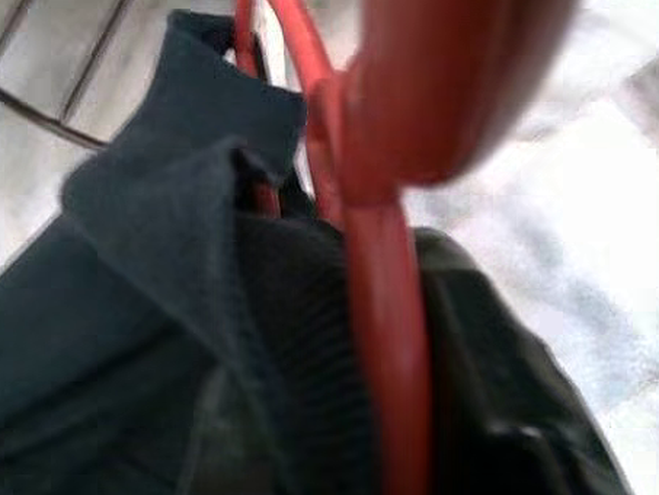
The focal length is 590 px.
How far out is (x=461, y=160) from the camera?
65 mm

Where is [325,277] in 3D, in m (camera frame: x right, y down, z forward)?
(-0.001, 0.003, 0.069)

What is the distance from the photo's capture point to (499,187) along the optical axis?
2.797 ft

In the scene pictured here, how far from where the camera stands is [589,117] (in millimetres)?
860

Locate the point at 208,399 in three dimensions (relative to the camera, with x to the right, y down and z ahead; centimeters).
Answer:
(-1.3, 1.6, 6.2)

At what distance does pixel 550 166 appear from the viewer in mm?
846

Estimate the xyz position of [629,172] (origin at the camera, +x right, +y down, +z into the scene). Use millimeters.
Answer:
(403, -103, 817)

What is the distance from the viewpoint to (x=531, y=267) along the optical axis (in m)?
0.799

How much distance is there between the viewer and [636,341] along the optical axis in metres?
0.739

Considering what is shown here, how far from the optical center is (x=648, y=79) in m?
0.861

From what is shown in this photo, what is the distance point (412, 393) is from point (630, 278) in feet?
2.604

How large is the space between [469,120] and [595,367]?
0.758 metres

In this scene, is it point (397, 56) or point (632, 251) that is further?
point (632, 251)

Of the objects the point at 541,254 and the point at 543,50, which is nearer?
the point at 543,50

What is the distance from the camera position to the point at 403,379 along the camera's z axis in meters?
0.063

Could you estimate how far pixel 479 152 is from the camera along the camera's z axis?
0.065 m

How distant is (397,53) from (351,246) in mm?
21

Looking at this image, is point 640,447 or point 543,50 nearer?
point 543,50

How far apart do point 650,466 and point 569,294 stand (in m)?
0.206

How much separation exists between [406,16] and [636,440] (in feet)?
2.520

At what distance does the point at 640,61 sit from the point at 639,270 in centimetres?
32.5
